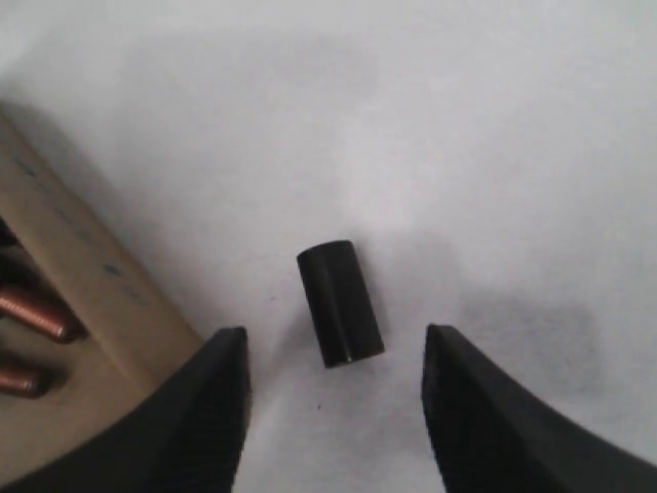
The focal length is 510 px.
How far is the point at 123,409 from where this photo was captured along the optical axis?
0.557 feet

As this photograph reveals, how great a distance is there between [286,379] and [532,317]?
8.5 cm

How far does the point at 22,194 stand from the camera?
0.504ft

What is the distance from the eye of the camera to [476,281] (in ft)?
0.57

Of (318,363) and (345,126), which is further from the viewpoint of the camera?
(345,126)

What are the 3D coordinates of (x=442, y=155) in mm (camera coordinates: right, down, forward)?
(42, -26, 187)

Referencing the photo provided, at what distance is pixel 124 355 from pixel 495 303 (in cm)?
11.6

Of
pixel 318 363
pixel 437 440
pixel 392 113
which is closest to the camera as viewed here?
pixel 437 440

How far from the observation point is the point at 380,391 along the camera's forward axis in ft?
0.55

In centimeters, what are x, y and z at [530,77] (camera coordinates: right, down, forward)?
(7.5, -5.5, 19.2)

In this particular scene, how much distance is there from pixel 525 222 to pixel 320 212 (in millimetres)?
72

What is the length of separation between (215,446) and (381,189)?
115 mm

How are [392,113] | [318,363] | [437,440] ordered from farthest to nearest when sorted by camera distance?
[392,113] > [318,363] > [437,440]

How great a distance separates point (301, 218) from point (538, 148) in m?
0.09

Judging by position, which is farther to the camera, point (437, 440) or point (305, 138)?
point (305, 138)

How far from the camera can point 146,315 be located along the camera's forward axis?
0.15 meters

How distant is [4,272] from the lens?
0.589ft

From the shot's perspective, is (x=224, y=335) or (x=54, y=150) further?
(x=54, y=150)

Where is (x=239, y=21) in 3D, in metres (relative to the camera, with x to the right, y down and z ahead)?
(-0.037, -0.084, 0.209)

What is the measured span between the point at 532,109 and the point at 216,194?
4.79 inches

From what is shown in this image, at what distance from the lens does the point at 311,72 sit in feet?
0.66

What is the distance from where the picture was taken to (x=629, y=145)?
0.18m

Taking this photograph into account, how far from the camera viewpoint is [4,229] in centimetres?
17.5
